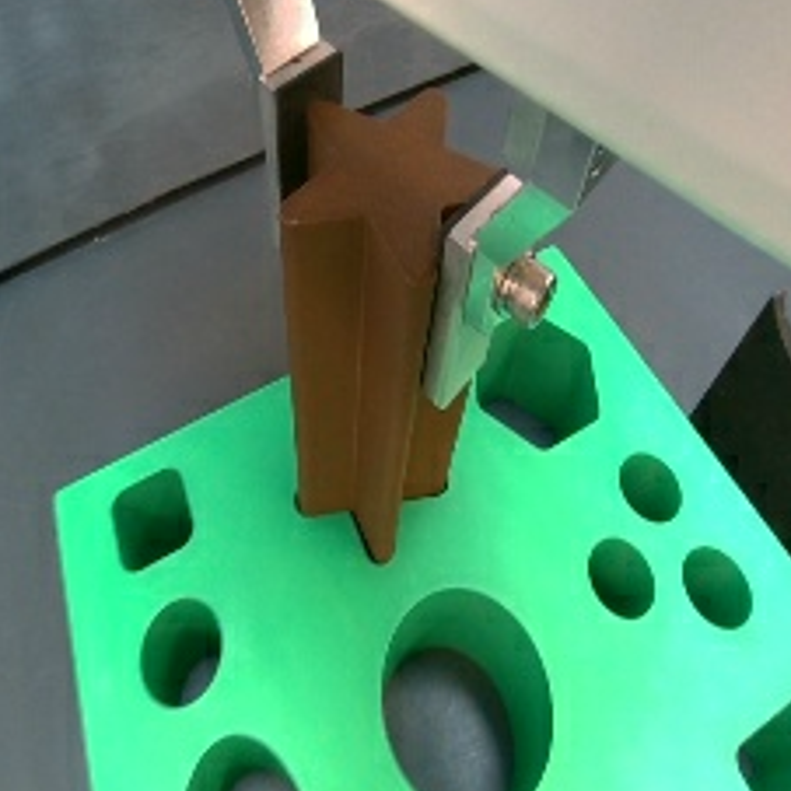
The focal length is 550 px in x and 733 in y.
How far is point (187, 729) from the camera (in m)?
0.167
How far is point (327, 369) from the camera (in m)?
0.149
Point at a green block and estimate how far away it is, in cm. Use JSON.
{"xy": [631, 614], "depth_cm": 19.6}
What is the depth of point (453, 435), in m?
0.175
